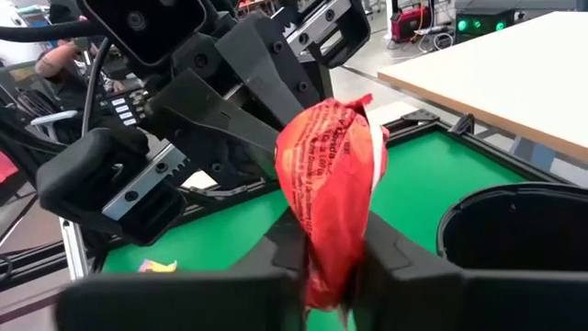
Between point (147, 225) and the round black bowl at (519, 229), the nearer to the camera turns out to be point (147, 225).
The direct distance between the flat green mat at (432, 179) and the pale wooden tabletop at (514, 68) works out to 47.9 cm.
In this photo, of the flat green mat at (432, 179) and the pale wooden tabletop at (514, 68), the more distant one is the pale wooden tabletop.
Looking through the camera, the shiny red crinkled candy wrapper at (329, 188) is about 7.5 cm away.
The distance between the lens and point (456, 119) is 64.2 cm.
